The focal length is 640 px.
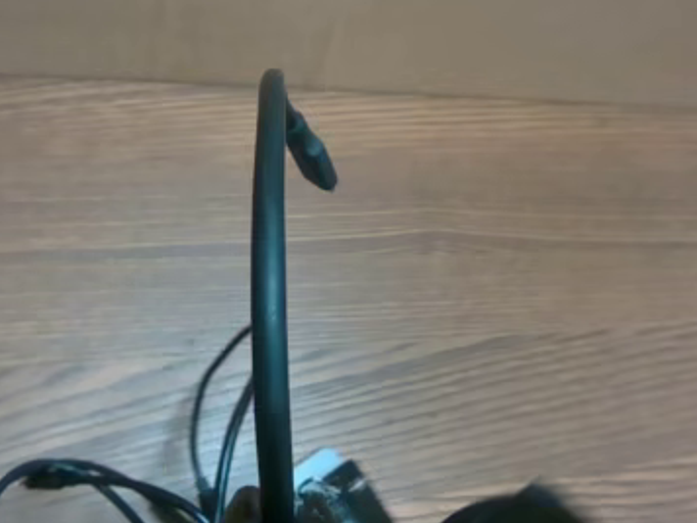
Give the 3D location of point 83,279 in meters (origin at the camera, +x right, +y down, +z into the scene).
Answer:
(-0.197, 0.013, 0.457)

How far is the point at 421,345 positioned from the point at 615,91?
385mm

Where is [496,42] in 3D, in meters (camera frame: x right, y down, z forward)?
(0.134, -0.201, 0.612)

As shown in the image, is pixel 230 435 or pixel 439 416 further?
pixel 439 416

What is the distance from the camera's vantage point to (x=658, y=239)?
669 mm

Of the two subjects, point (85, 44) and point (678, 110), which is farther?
point (678, 110)

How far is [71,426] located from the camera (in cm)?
40.9

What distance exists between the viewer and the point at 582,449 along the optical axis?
53.0cm

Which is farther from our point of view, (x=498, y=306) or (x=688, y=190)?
(x=688, y=190)

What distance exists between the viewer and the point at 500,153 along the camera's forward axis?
65.2cm

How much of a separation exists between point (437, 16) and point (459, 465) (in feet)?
1.227

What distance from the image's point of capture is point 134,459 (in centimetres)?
41.3

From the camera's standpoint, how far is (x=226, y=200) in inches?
20.73

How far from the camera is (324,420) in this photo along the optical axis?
469 mm

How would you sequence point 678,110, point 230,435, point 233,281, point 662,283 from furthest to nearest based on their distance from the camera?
point 678,110 > point 662,283 > point 233,281 > point 230,435

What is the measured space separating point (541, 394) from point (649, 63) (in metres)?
0.372

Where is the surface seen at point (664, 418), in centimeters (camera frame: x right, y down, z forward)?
(27.4, 13.7, 57.2)

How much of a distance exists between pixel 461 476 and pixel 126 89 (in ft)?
1.387

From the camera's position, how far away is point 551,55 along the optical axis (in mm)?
645

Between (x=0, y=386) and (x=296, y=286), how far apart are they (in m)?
0.229

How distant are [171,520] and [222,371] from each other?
10.9 centimetres

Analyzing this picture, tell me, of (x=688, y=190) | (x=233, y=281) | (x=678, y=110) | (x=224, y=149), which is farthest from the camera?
(x=678, y=110)

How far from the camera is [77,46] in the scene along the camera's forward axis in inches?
19.92
